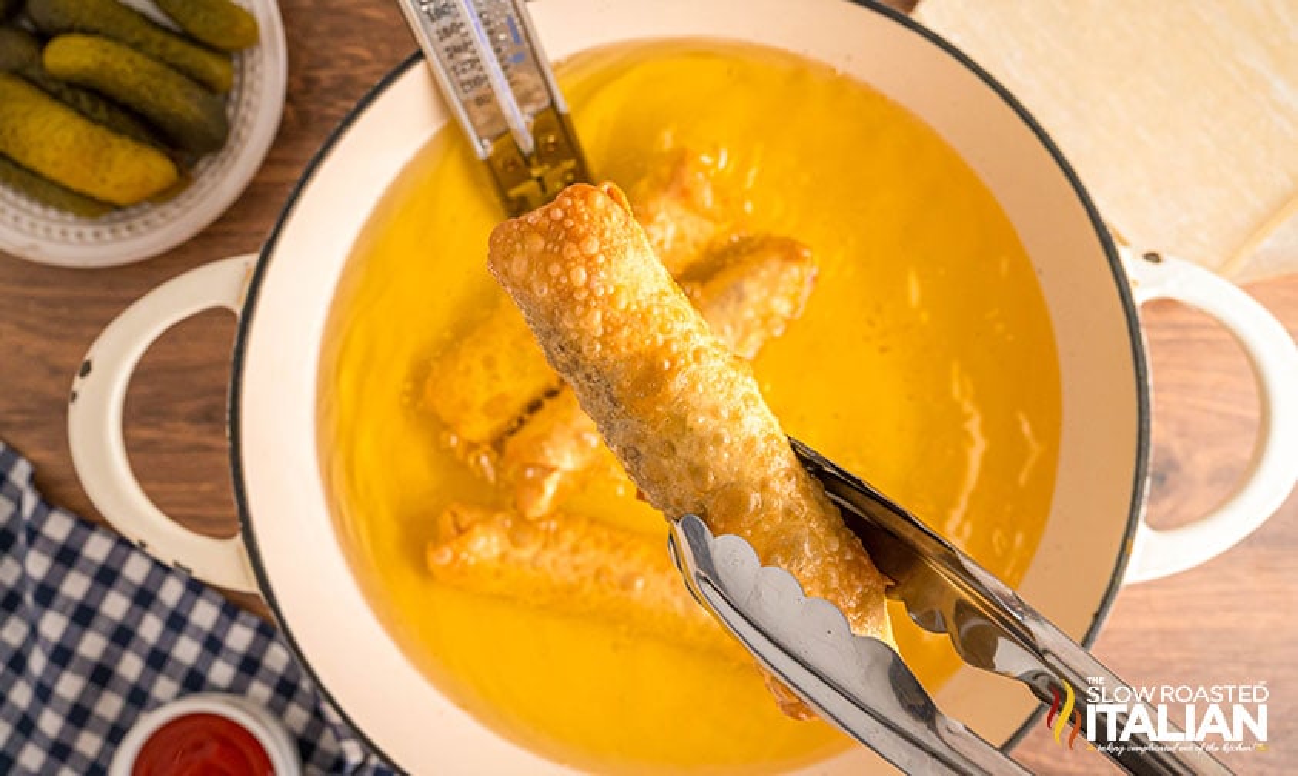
**Which sits closer to the camera, the crispy egg roll held by tongs seen at (673, 393) or the dill pickle spear seen at (142, 88), in this frame? Answer in JSON.**
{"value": "crispy egg roll held by tongs"}

**I'd like the distance from the camera to the pot handle seen at (108, 433). Report lengths in meters. Roughly is fine. Answer in JSON.**
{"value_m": 0.45}

**For the spot at pixel (830, 502) and the spot at pixel (819, 25), whose distance to the camera is larger? Answer in JSON.**
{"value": "spot at pixel (819, 25)"}

**Give me the direct distance from the pot handle seen at (108, 433) to the spot at pixel (528, 519). Report lengths in meters. Roughly is fine. Answer in JSON.**
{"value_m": 0.14}

**how far between the crispy egg roll held by tongs seen at (673, 393) and the dill pickle spear seen at (142, 88)
Report lengths in meters. Roughly is fine. Answer in JSON.**
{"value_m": 0.23}

**Estimate depth: the spot at pixel (528, 519). Report lengths in meters. Roughly is fine. Answer in JSON.**
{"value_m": 0.50}

**the depth at the spot at pixel (213, 136) (meters)? Roughly is fine. Answer in JSON.**
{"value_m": 0.49}

